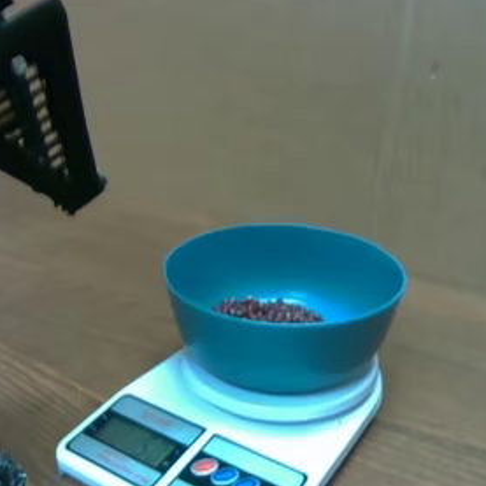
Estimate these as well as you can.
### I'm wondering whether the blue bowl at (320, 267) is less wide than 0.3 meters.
Yes

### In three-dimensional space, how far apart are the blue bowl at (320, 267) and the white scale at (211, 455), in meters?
0.188

